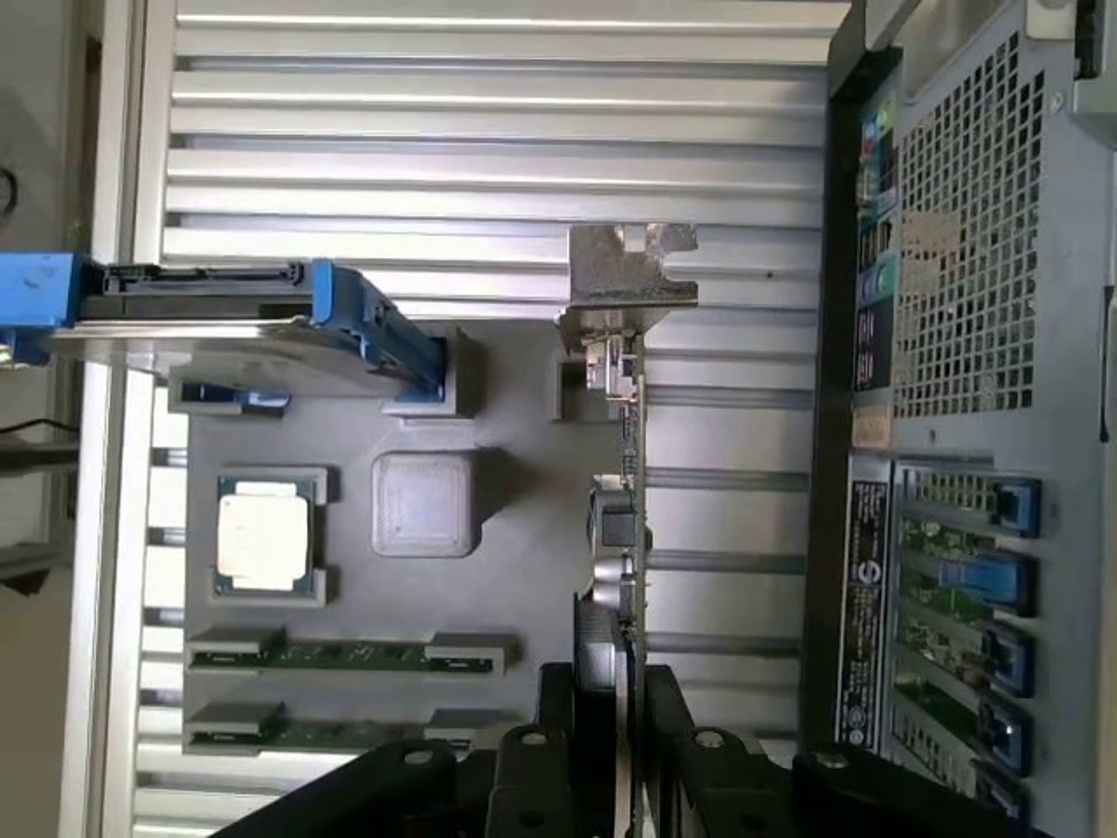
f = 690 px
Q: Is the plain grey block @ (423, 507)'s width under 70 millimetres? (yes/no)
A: yes
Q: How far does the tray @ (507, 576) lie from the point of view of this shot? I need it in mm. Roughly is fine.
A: 317 millimetres
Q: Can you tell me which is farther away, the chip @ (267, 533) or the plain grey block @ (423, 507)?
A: the chip
